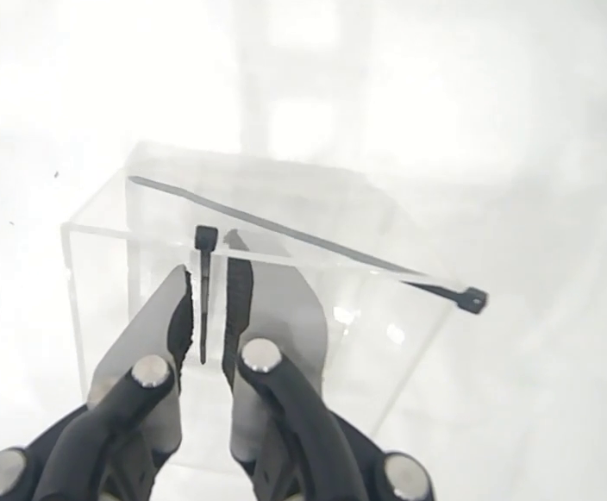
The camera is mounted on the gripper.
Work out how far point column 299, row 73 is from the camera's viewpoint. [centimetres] 10.4 cm.
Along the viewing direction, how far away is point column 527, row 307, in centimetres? 14.5 cm.
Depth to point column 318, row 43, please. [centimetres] 10.1 cm.
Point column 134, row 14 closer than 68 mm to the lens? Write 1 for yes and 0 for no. 0
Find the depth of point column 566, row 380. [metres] 0.164 m.
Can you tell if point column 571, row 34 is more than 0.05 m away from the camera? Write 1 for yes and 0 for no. 1
